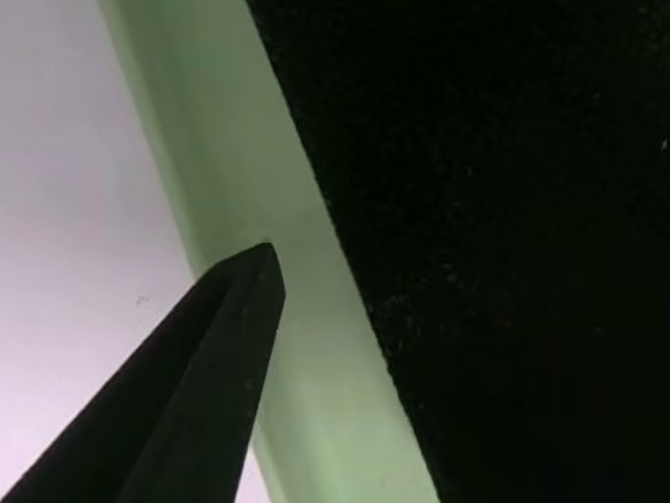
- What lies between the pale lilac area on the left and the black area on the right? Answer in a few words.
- A pale green strip
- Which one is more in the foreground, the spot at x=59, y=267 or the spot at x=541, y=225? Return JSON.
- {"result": "spot at x=541, y=225"}
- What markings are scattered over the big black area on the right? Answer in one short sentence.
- It has small, faint pale specks scattered over it.
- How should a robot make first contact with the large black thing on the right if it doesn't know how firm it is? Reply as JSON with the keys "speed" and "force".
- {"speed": "slow", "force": "light"}
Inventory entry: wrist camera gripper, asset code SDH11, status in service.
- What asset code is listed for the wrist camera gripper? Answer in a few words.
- SDH11
